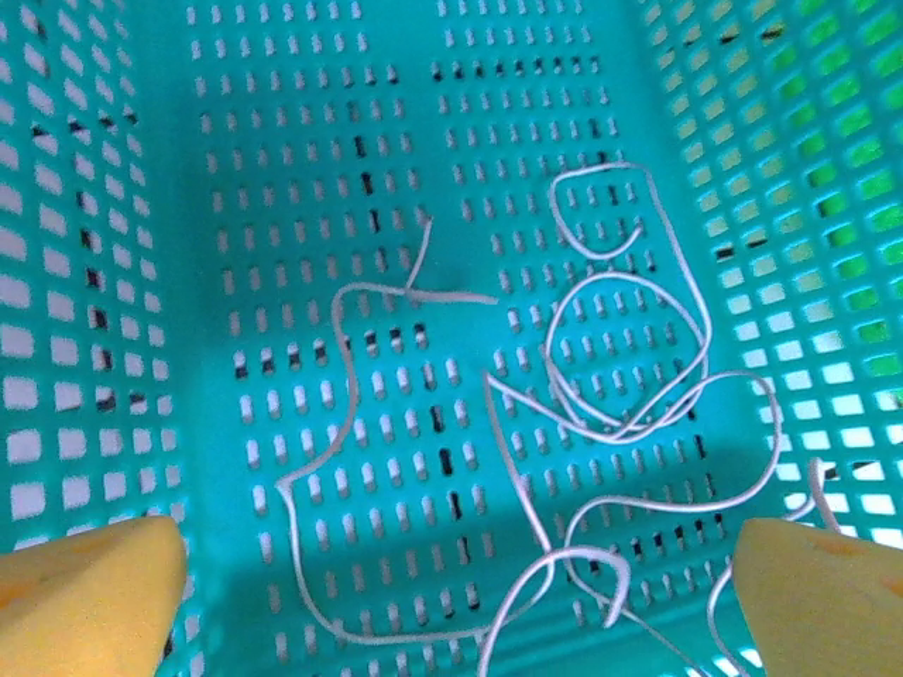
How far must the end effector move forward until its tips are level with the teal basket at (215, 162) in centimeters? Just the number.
13.8
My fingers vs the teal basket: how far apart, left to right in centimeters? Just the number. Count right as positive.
-8.6
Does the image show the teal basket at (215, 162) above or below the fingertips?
above
